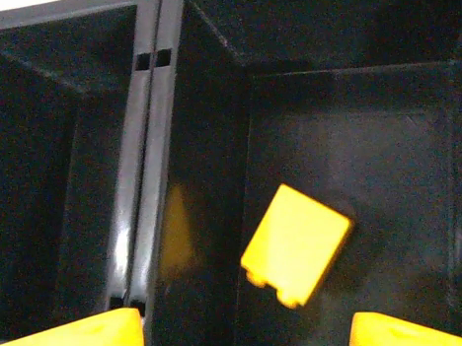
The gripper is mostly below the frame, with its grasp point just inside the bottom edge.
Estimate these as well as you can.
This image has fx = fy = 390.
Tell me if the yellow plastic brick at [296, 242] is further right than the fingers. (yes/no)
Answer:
Yes
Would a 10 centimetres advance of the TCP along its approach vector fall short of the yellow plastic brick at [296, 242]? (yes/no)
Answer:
No
